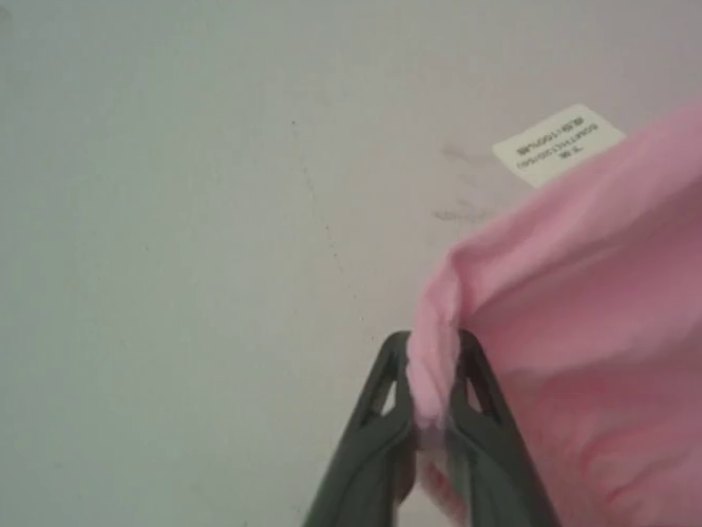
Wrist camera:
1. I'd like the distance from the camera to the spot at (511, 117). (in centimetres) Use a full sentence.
The estimated depth of the spot at (511, 117) from the camera is 18.3 centimetres.
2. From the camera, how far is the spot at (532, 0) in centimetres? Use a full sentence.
The camera sees the spot at (532, 0) at a depth of 17.7 centimetres.
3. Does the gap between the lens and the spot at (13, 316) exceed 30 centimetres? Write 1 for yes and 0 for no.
0
